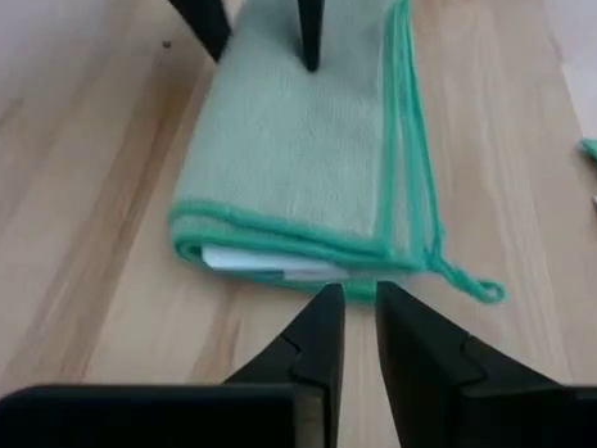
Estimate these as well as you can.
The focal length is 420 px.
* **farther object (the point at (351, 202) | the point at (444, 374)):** point at (351, 202)
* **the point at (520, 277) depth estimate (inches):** 7.4
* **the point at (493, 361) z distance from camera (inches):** 2.5
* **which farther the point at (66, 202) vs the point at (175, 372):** point at (66, 202)
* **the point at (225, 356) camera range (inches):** 5.9
